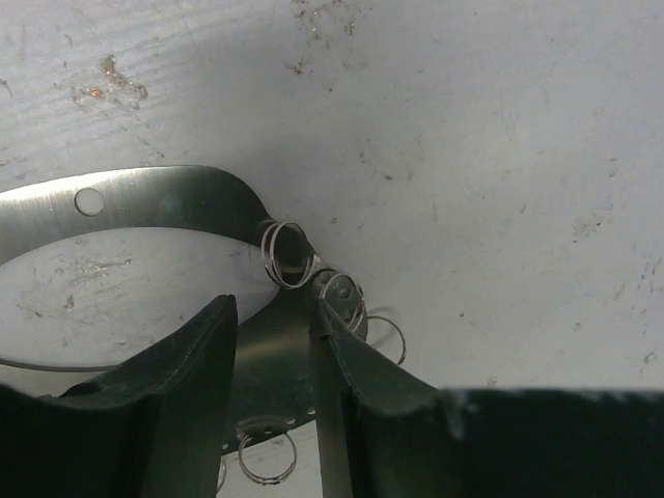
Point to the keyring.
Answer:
[289,257]

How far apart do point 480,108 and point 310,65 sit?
6.1 centimetres

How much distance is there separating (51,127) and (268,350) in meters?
0.106

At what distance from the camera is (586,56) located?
0.162m

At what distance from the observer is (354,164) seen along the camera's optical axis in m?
0.155

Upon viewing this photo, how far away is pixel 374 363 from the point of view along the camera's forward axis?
0.295 ft

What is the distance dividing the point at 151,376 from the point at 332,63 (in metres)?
0.109

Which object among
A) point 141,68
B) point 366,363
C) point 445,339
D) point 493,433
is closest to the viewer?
point 493,433

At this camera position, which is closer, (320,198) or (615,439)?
(615,439)

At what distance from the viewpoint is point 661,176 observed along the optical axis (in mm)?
186

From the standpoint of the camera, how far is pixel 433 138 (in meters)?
0.158

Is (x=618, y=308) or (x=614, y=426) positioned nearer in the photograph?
(x=614, y=426)

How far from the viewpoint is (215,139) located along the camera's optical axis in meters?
0.141

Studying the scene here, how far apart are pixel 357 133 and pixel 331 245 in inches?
1.57

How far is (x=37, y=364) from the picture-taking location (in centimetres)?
15.1

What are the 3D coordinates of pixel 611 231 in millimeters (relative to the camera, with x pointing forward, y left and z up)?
(189, -111, 7)

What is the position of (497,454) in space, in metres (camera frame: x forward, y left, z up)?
(0.031, -0.011, -0.014)

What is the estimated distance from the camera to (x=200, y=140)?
140 mm
